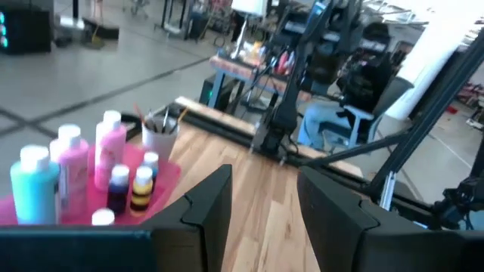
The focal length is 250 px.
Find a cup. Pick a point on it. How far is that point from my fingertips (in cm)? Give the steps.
Where the fingertips would meet: pixel (266, 180), depth ≈ 11.0 cm
Cup: pixel (159, 142), depth ≈ 54.1 cm
Forward = object depth − fingertip depth = 54.1 − 11.0 = 43.1 cm
Right of the fingertips ≈ -19.7 cm
Down from the fingertips ≈ -0.9 cm
Total distance = √(forward² + right² + down²) = √(43.1² + (-19.7)² + (-0.9)²) = 47.4 cm
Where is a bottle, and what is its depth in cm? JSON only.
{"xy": [34, 171], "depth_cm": 30.6}
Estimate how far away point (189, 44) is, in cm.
571.4
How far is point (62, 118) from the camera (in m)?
2.019
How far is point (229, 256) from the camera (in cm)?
45.5
